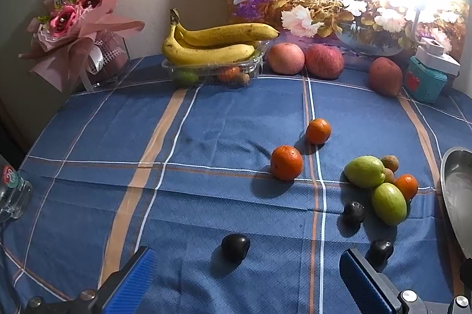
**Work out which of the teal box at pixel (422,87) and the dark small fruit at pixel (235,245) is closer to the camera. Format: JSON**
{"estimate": "dark small fruit"}

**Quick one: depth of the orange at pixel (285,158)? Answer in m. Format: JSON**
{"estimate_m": 0.24}

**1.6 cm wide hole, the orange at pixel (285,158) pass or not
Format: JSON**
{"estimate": false}

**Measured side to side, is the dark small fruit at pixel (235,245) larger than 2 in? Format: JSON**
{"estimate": false}

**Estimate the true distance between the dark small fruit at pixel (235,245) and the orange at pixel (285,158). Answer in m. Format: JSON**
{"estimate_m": 0.11}

